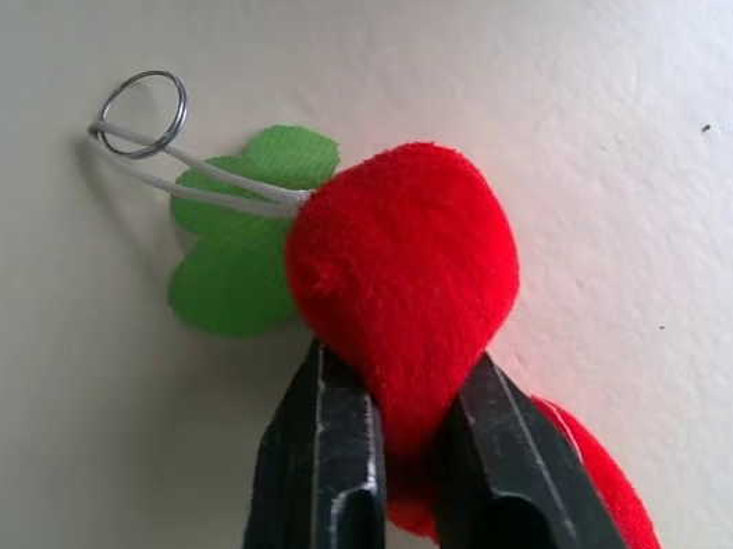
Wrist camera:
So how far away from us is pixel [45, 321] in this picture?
About 113 millimeters.
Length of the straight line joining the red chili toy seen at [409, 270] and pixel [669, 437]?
About 75 millimeters.
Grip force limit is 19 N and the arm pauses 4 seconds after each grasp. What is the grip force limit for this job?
19 N
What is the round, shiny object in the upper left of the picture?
It is a metal ring, like a key ring, on a pale cord.
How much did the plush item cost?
Can't tell from the photo.
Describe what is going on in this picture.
Two dark gripper fingers are closed around a soft, fuzzy red plush item. It has a green fabric piece at the top and a pale loop of cord with a metal ring on it. Everything is over a plain whitish surface with a few tiny dark specks.
